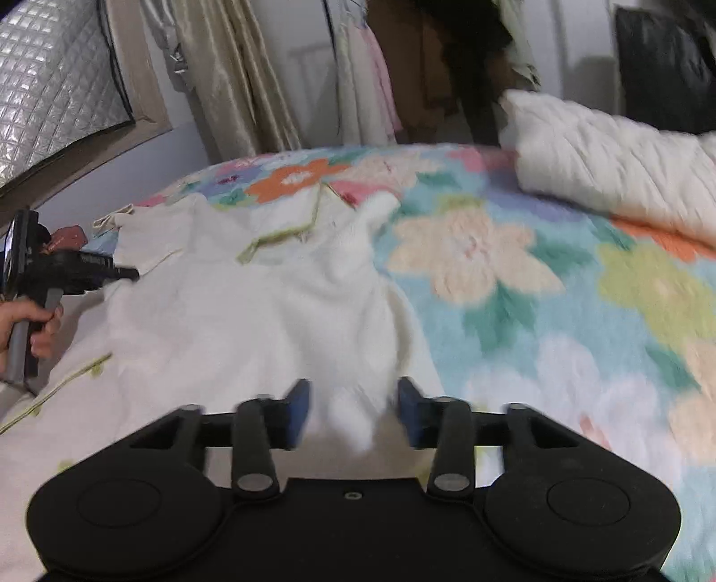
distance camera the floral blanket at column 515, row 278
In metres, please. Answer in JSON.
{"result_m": 0.249}
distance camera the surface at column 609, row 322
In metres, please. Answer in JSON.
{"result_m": 0.194}
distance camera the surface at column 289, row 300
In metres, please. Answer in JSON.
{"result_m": 0.263}
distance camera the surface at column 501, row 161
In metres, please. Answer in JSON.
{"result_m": 0.448}
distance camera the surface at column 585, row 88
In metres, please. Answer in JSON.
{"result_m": 0.670}
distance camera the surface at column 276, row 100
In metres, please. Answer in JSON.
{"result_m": 1.091}
